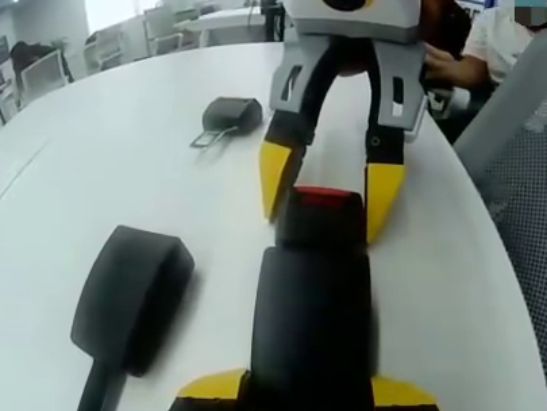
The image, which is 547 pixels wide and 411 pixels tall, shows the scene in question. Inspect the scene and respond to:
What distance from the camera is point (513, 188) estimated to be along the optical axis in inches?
7.45

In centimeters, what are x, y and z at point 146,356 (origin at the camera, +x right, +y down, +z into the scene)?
(-6.5, 7.1, 11.7)

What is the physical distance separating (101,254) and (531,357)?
0.255m

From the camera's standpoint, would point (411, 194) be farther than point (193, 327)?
Yes

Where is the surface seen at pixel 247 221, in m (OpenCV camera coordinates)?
(-0.017, 0.010, 0.187)

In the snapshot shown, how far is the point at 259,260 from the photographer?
16.3cm

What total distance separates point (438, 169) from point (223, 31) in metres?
2.430

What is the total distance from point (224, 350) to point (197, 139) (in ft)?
0.669

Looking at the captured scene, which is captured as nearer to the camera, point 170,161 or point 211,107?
point 170,161

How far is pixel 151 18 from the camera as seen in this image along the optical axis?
333.1 centimetres

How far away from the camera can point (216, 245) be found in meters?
0.173

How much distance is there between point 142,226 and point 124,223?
0.68 inches

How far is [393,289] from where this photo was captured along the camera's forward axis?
14.3cm

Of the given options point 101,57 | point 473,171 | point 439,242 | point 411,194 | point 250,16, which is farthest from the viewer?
point 101,57

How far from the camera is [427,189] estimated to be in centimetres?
20.6

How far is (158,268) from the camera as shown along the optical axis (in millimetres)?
131

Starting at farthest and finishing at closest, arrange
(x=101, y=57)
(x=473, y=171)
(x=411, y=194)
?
(x=101, y=57), (x=473, y=171), (x=411, y=194)

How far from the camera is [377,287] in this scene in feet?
0.476

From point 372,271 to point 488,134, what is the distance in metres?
0.211

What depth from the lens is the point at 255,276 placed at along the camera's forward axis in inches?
6.11

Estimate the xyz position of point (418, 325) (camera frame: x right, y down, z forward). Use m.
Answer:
(0.075, 0.061, 0.126)

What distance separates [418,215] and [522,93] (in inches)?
7.14

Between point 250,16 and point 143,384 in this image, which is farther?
point 250,16
